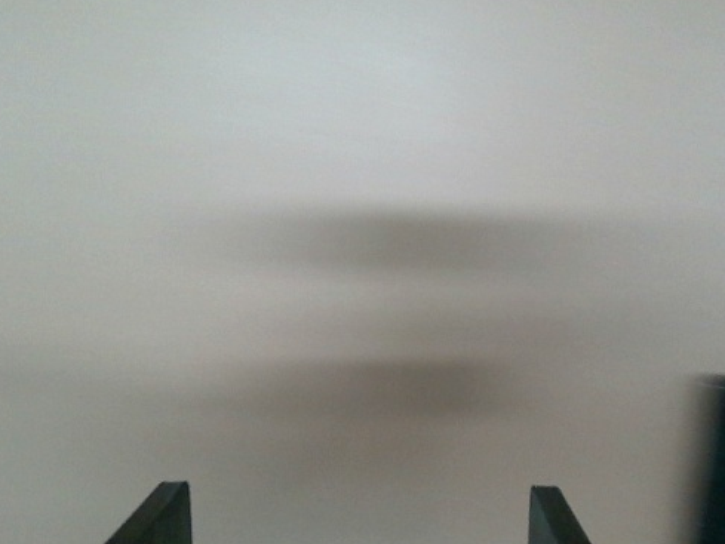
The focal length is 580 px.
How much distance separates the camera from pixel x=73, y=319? About 338mm
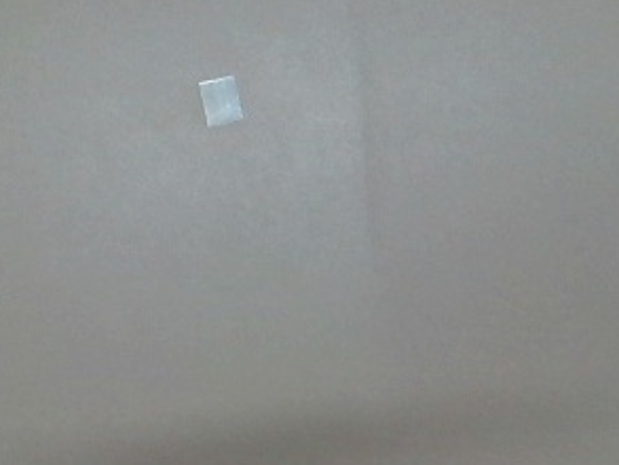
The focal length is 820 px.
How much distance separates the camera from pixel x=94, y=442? About 554mm
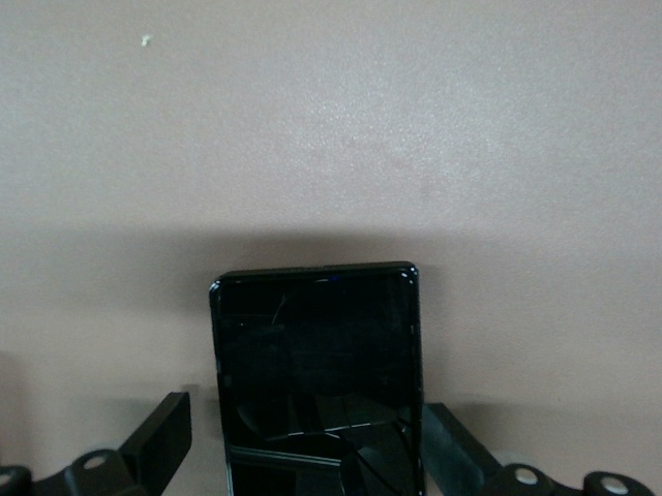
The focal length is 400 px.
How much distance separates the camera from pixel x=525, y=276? About 143mm
